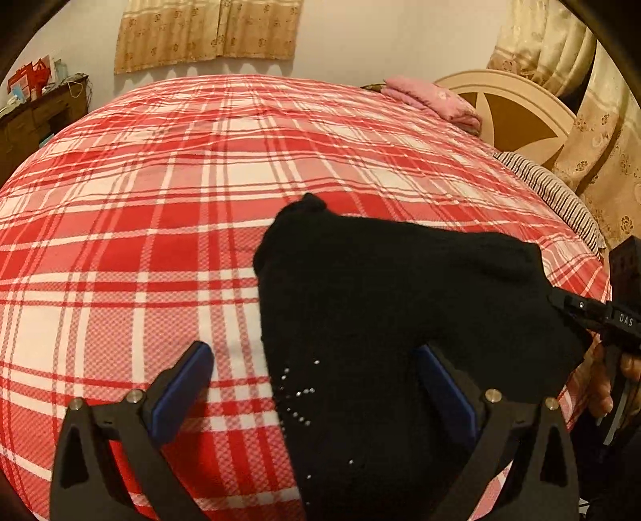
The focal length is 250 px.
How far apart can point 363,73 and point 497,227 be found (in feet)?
7.543

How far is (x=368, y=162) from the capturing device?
0.288 metres

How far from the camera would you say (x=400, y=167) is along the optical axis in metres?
0.306

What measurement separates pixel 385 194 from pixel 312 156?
0.095 m

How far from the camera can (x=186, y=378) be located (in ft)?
0.264

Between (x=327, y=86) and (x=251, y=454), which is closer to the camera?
(x=251, y=454)

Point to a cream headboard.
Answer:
[513,108]

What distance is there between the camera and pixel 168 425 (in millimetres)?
62

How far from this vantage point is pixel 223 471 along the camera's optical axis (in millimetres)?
77

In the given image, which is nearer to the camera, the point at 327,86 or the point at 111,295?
the point at 111,295

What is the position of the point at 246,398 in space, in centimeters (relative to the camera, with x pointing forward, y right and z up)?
(10.2, -3.2, -5.9)

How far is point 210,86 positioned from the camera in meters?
0.567

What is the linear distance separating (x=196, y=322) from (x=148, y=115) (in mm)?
460

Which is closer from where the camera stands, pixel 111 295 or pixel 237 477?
pixel 237 477

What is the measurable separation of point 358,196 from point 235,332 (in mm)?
165

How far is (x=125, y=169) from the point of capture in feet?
0.629

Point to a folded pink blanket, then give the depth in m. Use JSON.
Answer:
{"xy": [433, 100], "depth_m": 0.948}

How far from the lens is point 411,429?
0.274ft

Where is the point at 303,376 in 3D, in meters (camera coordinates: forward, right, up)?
(0.097, -0.004, -0.043)

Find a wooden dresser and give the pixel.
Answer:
(36, 120)

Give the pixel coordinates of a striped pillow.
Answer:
(553, 188)
